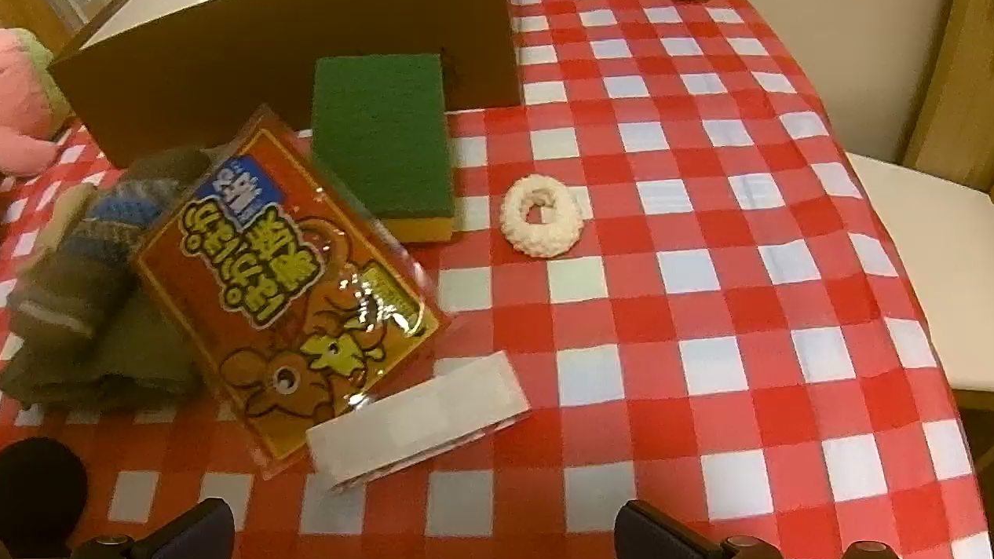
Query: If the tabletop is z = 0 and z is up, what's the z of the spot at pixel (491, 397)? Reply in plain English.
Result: It's 1.5 cm up.
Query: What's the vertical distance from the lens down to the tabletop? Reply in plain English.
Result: The camera is at 21.9 cm.
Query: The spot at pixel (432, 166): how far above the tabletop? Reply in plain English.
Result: It's 4.1 cm up.
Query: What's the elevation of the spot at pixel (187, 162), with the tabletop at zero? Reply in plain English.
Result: It's 5.3 cm up.
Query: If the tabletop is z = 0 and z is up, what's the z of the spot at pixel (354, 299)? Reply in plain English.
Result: Its height is 2.8 cm.
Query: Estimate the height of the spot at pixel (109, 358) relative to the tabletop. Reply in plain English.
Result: Its height is 2.9 cm.
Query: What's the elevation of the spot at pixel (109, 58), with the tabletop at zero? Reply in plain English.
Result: It's 10.5 cm up.
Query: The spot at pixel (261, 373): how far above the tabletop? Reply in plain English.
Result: Its height is 1.6 cm.
